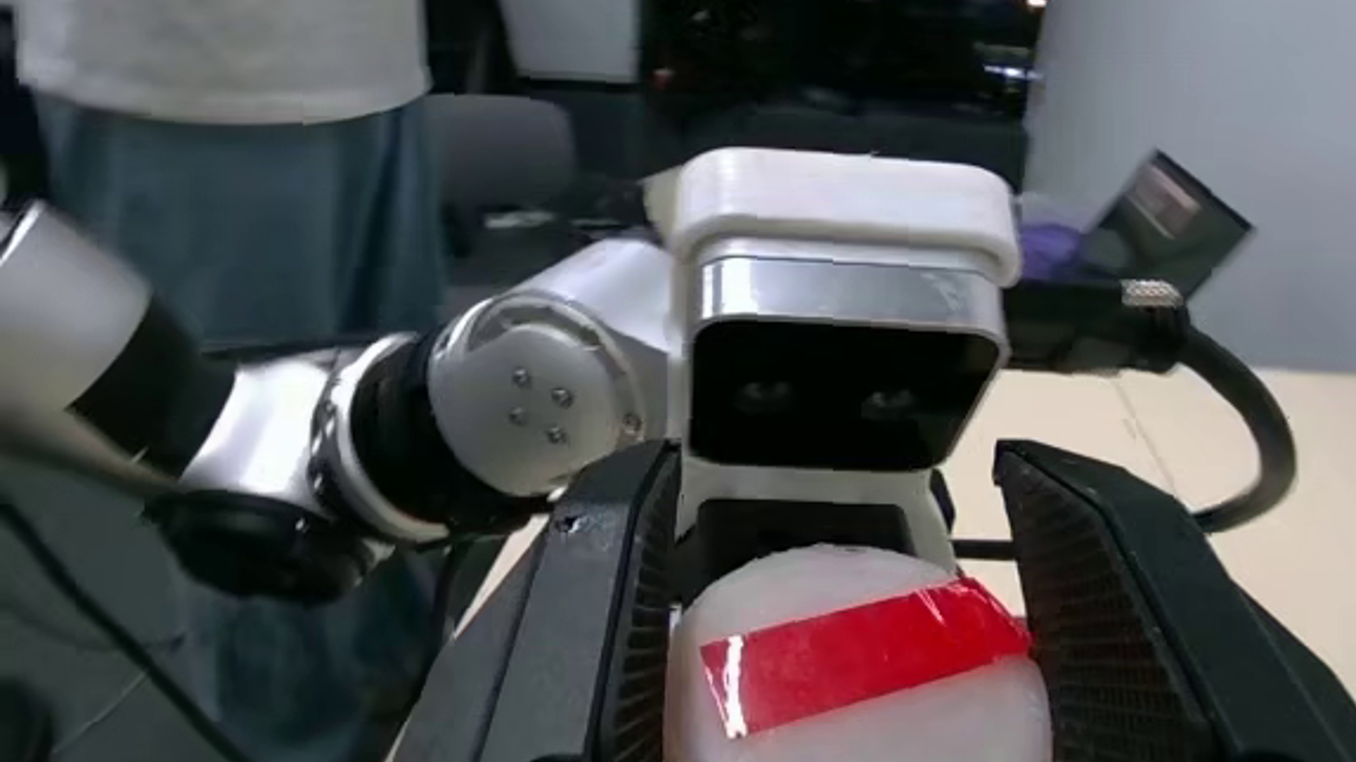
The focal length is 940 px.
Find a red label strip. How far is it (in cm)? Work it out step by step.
Pixel: (782, 675)
Edge pixels: (716, 692), (1002, 609)
Size in the image = √((1002 - 716)² + (692 - 609)²) = 298 px
Actual size ≈ 3.1 cm
Depth = focal length · actual size / size in the image = 940 · 3.1 / 298 = 9.8 cm
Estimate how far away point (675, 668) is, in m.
0.09
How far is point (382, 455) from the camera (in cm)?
26.3
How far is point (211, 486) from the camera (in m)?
0.28
